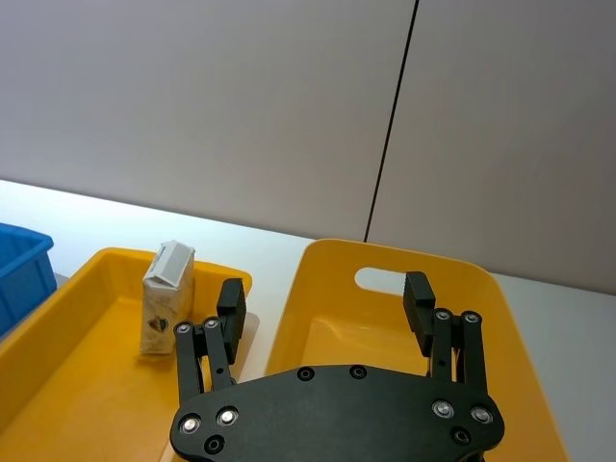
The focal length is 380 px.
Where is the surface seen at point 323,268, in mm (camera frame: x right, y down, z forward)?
(16, 42, 422)

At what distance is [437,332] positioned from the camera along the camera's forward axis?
5.82 inches

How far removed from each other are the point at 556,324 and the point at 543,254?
3.88 inches

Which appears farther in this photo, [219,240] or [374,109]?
[219,240]

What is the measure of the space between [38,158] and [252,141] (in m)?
0.376

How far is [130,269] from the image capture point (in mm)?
429

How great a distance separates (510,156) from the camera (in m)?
0.472

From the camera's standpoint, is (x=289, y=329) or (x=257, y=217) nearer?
(x=289, y=329)

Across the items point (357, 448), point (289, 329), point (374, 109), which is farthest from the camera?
point (374, 109)

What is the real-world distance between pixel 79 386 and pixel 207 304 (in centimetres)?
14.5

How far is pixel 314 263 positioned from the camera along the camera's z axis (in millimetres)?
410

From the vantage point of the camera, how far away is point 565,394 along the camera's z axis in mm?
422

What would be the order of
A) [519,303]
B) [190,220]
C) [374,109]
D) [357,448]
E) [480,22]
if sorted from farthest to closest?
1. [190,220]
2. [519,303]
3. [374,109]
4. [480,22]
5. [357,448]

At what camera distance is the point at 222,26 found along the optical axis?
17.64 inches

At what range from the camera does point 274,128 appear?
515 mm

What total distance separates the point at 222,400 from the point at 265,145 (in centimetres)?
45.2

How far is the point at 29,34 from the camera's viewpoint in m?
0.496

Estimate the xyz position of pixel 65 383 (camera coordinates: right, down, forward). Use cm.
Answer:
(-23.4, 14.7, 35.9)

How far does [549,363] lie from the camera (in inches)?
17.88

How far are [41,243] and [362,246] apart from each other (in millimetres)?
354

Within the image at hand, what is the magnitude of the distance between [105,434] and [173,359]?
0.088m

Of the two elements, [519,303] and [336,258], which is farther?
[519,303]

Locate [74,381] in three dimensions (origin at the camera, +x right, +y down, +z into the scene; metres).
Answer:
(-0.227, 0.146, 0.361)
